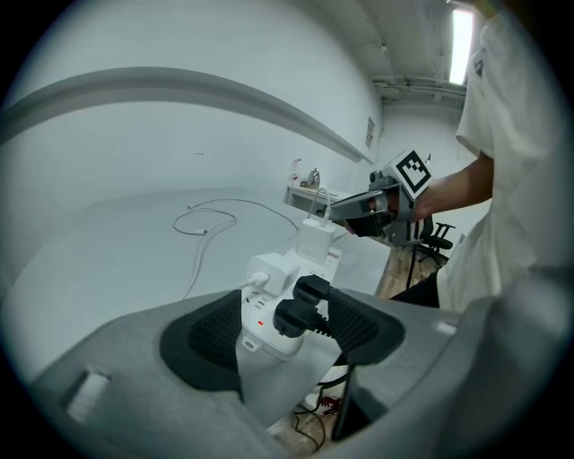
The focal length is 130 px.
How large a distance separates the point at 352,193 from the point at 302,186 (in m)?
1.613

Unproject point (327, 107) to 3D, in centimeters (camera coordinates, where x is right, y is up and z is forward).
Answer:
(44.4, 130.3, 116.2)

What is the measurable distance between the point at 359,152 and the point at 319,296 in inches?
105.45

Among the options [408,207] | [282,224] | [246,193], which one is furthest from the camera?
[246,193]

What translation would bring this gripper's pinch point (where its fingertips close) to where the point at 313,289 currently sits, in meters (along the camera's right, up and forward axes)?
(0.022, -0.019, 0.035)

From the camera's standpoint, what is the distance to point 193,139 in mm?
706

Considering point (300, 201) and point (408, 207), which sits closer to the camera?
point (408, 207)

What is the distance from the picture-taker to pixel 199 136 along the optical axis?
28.53 inches

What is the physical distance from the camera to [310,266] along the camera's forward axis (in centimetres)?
21.0

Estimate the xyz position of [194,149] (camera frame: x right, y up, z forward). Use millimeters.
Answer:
(-631, 522, 738)

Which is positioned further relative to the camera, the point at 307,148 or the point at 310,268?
the point at 307,148

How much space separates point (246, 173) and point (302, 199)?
817mm

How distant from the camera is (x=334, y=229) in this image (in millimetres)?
206

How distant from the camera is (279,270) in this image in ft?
0.460

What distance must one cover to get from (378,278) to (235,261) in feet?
0.962

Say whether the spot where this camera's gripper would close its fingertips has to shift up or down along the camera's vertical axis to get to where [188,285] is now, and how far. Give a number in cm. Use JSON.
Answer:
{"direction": "down", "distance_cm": 3.9}

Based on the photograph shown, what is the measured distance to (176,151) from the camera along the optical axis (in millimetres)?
666

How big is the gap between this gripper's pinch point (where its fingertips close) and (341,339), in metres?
0.053

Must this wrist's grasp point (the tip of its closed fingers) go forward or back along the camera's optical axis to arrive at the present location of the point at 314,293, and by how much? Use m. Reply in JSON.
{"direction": "forward", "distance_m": 0.036}

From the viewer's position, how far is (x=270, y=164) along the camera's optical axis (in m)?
1.193

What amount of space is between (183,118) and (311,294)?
1.138 m

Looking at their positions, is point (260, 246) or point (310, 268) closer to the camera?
point (310, 268)

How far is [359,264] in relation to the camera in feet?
0.917

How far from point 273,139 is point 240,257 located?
1200mm

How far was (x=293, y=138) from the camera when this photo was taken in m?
1.240

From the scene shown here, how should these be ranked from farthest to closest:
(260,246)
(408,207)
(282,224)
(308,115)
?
1. (308,115)
2. (282,224)
3. (260,246)
4. (408,207)

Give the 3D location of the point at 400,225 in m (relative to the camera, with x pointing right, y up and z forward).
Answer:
(0.192, 0.001, 0.190)
